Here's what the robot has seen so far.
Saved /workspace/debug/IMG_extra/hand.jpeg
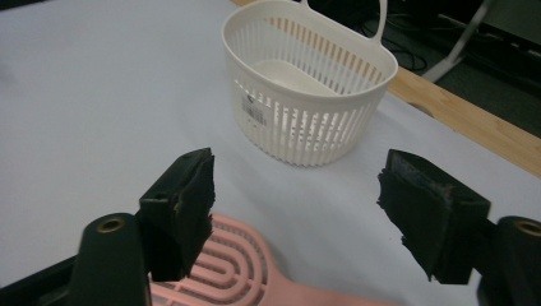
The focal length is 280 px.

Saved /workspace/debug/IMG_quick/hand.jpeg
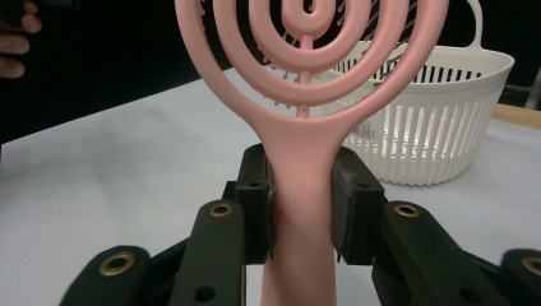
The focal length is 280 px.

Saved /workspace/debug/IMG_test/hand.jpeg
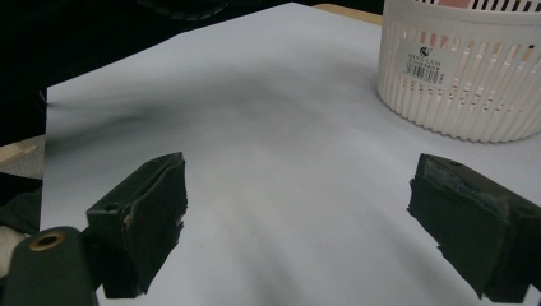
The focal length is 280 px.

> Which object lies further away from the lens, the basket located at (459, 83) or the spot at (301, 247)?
The basket located at (459, 83)
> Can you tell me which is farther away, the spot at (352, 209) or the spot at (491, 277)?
The spot at (352, 209)
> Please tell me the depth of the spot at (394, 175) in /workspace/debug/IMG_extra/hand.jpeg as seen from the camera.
0.092 m
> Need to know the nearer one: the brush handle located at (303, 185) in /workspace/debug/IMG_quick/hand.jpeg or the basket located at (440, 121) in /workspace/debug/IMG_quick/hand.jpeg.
The brush handle
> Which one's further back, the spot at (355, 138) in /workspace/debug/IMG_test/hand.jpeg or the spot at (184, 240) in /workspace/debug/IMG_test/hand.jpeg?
The spot at (355, 138) in /workspace/debug/IMG_test/hand.jpeg
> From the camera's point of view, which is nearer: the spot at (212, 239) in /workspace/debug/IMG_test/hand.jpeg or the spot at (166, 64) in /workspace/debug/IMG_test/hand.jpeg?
The spot at (212, 239) in /workspace/debug/IMG_test/hand.jpeg
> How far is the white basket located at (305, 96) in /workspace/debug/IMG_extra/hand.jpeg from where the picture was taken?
0.200 m
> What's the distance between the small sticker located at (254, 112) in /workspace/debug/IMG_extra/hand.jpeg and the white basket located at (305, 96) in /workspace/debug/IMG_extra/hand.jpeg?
0.062 m
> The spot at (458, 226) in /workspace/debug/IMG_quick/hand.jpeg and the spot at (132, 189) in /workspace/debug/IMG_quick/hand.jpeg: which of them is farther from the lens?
The spot at (132, 189) in /workspace/debug/IMG_quick/hand.jpeg
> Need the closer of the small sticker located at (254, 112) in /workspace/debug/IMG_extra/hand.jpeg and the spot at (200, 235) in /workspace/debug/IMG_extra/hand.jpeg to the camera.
The spot at (200, 235) in /workspace/debug/IMG_extra/hand.jpeg
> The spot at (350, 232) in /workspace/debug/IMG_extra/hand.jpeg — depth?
0.242 m
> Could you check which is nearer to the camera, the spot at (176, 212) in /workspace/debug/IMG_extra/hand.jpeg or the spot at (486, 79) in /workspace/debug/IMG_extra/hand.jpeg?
The spot at (176, 212) in /workspace/debug/IMG_extra/hand.jpeg
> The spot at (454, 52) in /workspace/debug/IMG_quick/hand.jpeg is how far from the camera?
0.257 m
